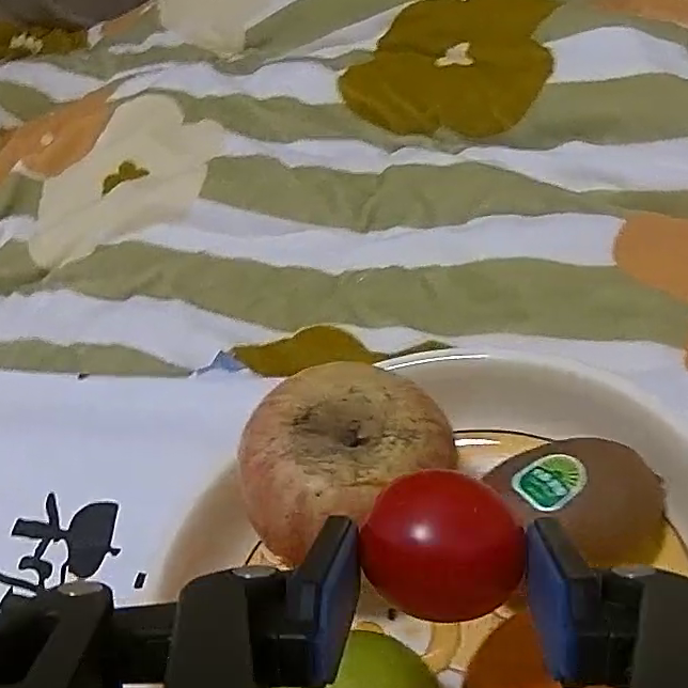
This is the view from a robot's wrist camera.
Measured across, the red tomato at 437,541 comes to 3.1 centimeters.
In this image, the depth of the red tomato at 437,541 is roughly 14.0 centimeters.
